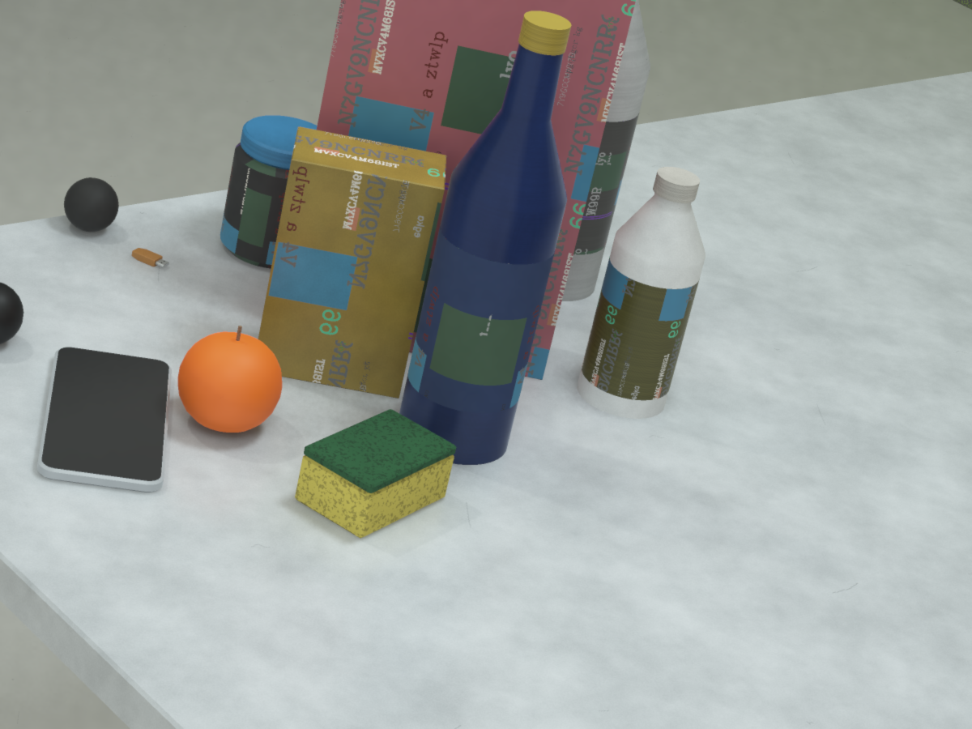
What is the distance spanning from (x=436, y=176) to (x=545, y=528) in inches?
9.67

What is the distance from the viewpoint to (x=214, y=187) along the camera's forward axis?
3674 mm

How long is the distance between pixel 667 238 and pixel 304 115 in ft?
7.576

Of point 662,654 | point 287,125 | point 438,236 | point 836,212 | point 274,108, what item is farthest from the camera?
point 274,108

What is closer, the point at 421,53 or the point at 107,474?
the point at 107,474

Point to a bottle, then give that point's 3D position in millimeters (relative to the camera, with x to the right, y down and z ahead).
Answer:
(492, 261), at (4, -65, 1605)

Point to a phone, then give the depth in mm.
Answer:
(106, 420), 1614 mm

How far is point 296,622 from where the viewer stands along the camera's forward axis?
1.474m

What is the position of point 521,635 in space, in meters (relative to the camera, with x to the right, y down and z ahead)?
(0.021, 0.161, 1.510)

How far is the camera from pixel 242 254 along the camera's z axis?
1865mm

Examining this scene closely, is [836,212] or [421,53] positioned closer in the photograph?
[421,53]

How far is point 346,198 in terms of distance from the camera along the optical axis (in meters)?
1.667

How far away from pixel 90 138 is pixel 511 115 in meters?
2.239

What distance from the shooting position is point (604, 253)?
201.8 centimetres

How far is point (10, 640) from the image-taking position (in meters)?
2.604

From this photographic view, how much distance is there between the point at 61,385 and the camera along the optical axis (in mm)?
1642

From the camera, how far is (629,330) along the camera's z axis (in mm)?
1751

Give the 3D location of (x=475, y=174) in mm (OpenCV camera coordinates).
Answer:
(-6, -120, 1596)

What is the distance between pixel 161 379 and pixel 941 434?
58.0cm
